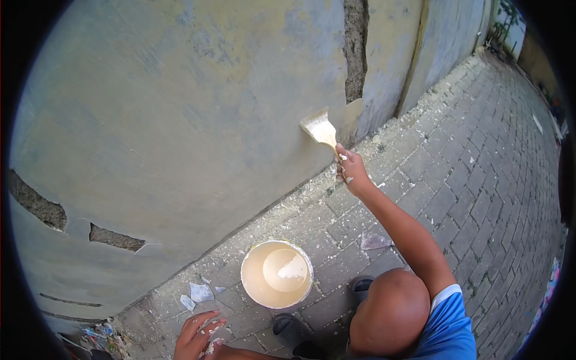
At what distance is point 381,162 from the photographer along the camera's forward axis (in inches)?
27.93

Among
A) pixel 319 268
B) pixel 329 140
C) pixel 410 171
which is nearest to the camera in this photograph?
pixel 329 140

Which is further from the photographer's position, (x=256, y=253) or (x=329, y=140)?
(x=256, y=253)

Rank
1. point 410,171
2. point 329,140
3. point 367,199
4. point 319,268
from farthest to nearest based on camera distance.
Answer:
1. point 410,171
2. point 319,268
3. point 329,140
4. point 367,199

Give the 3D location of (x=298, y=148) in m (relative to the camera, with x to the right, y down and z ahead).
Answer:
(0.019, -0.090, 0.510)

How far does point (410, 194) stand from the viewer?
2.086 feet

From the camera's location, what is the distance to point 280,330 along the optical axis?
0.488 meters

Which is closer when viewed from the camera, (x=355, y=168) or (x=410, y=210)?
(x=355, y=168)

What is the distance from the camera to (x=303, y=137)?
1.594 feet

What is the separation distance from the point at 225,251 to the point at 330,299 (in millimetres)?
435

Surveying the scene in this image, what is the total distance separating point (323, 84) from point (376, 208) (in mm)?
304

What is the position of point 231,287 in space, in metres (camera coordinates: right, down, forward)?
(-0.232, 0.417, 0.603)

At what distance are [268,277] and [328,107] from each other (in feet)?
1.918

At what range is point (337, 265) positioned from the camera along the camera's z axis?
1.941ft

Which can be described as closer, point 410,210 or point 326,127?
point 326,127

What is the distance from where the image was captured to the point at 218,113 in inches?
11.04

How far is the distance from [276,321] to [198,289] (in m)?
0.346

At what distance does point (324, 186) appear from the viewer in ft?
2.348

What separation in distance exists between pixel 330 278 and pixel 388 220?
0.347 metres

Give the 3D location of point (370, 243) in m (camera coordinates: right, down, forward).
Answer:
(0.285, 0.228, 0.594)

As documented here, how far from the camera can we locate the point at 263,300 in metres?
0.472

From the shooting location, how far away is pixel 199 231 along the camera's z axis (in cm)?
49.5

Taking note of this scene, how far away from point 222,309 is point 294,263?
0.363 metres
